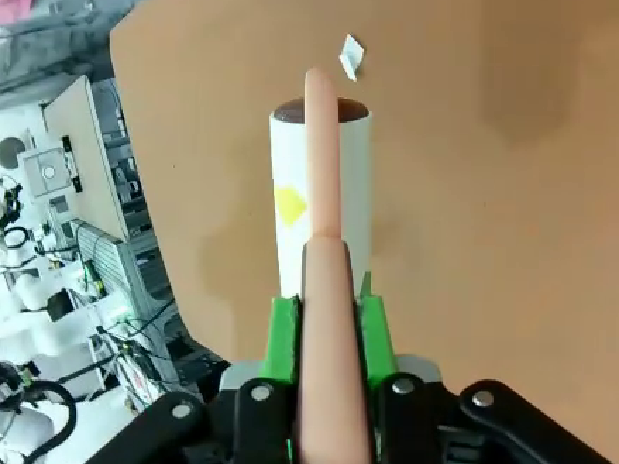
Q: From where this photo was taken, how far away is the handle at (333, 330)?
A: approximately 0.139 m
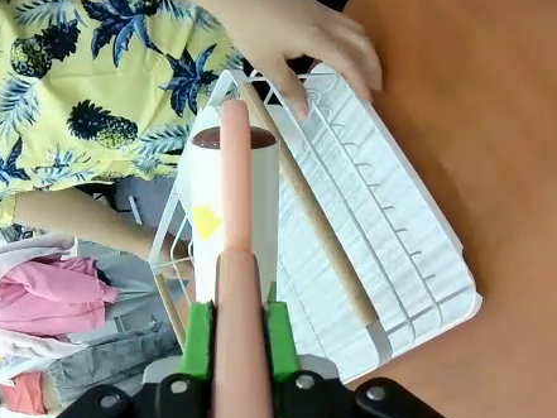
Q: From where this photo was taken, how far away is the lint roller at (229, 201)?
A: approximately 0.169 m
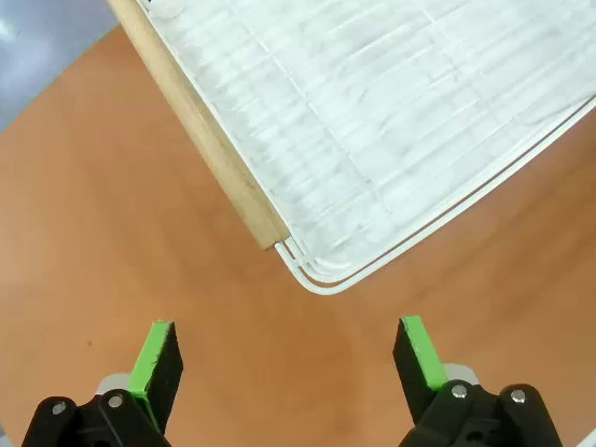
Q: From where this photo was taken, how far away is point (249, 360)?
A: approximately 0.284 m
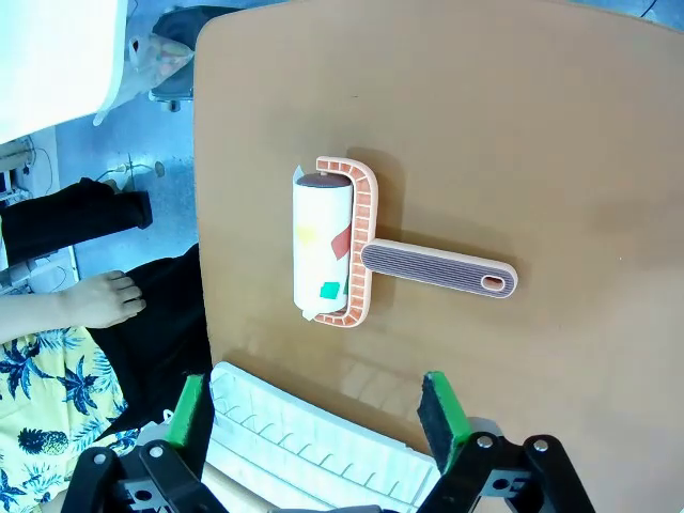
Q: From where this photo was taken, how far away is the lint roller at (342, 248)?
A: approximately 0.282 m
